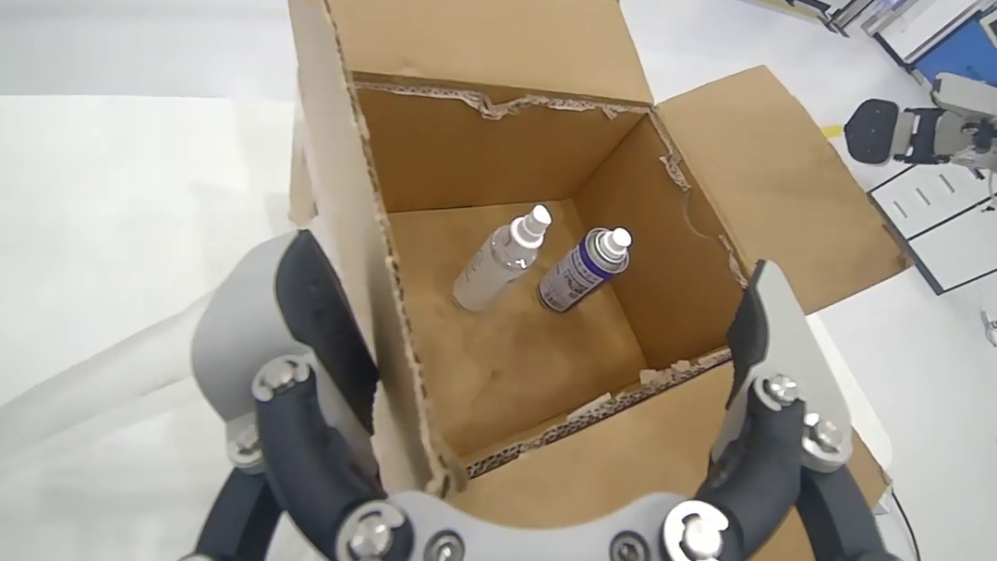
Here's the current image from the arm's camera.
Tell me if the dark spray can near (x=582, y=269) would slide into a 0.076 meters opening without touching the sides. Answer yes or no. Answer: Yes.
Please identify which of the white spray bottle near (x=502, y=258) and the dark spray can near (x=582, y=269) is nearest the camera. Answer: The white spray bottle is nearer the lens.
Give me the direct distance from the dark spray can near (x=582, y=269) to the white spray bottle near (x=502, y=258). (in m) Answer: Straight line: 0.084 meters.
